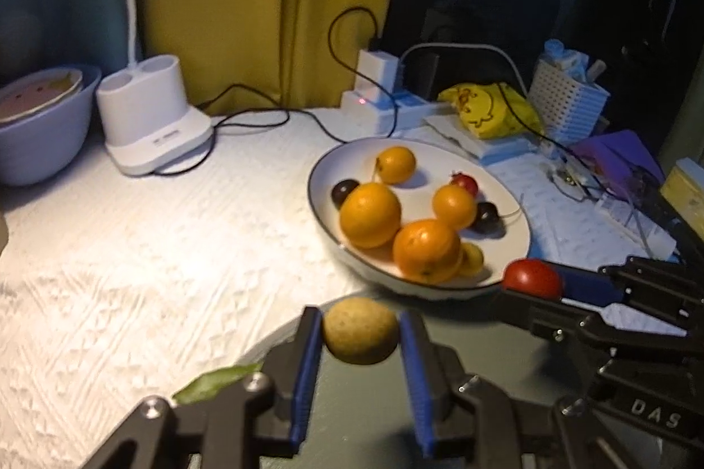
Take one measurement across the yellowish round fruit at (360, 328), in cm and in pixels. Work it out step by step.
Physical span ≈ 2.4 cm
Endpoints: (360, 295), (360, 365)
Span in pixels = 365 - 295 = 70 px
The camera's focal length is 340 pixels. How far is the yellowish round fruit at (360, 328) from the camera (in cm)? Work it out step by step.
Depth = focal length * physical span / span in pixels = 340 * 2.4 / 70 = 11.7 cm
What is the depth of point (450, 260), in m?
0.198
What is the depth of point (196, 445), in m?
0.064
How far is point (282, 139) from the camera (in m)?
0.338
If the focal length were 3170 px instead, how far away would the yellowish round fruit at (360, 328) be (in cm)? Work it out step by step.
Depth = focal length * physical span / span in pixels = 3170 * 2.4 / 70 = 108.7 cm
